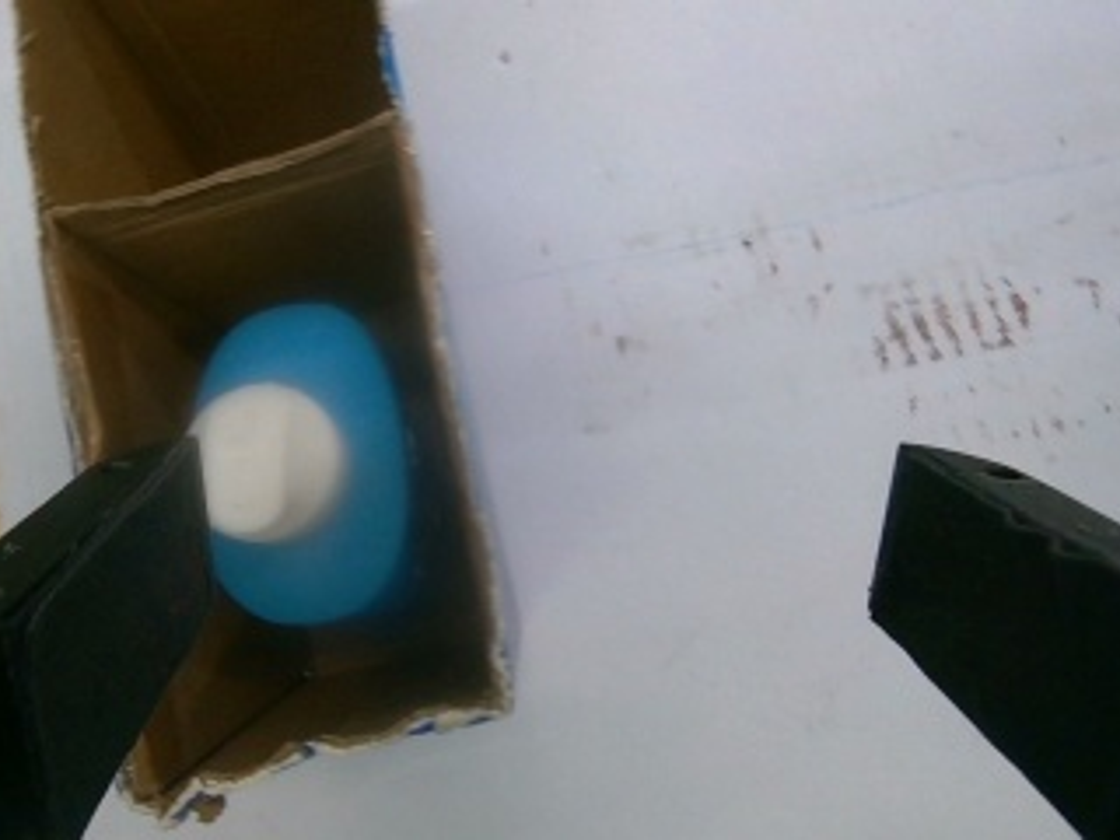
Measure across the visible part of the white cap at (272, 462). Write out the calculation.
Real size ≈ 3.1 cm
Edge pixels: (260, 387), (286, 539)
Size in the image = √((286 − 260)² + (539 − 387)²) = 154 px
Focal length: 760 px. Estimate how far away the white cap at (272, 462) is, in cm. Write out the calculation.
Depth = focal length × real size / size in the image = 760 × 3.1 / 154 = 15.3 cm
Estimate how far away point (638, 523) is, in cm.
34.1
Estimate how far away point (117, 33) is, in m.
0.268
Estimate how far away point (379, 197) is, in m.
0.229
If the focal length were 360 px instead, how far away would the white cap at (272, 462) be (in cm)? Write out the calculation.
Depth = focal length × real size / size in the image = 360 × 3.1 / 154 = 7.2 cm
